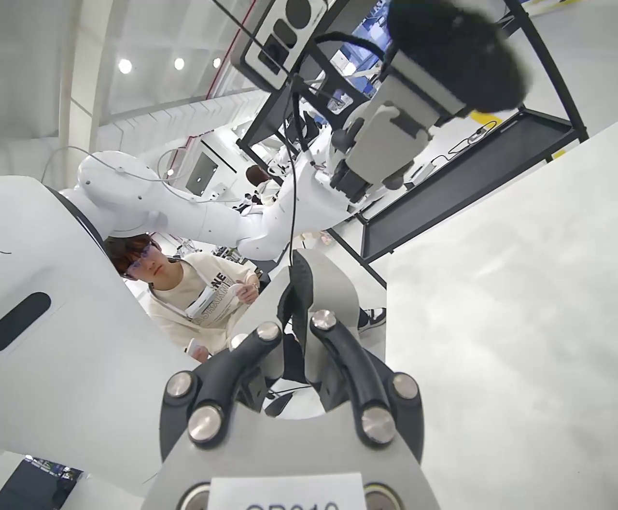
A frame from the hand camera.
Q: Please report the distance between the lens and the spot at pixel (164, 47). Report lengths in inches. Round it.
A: About 121 inches.
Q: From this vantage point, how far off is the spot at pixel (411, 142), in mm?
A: About 130 millimetres.
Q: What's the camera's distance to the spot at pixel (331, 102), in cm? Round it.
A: About 20 centimetres.
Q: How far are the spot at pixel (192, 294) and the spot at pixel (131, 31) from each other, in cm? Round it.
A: About 371 centimetres.
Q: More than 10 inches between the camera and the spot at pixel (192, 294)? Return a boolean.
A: True
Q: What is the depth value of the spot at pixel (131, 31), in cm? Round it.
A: About 253 centimetres.
